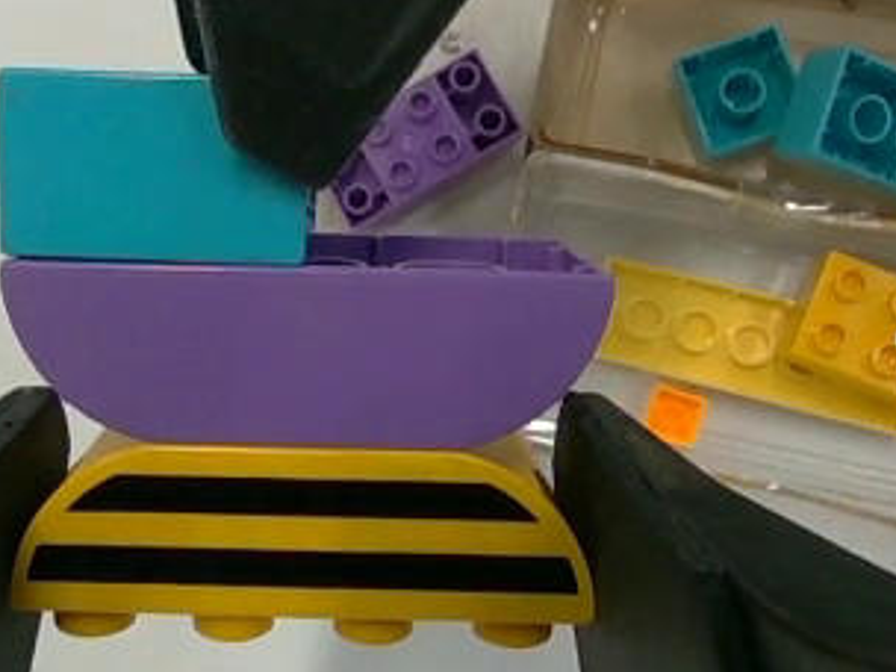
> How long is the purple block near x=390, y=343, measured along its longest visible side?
5.9 centimetres.
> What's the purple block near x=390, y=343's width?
1.9 centimetres.
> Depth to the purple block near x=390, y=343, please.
11.8 centimetres.
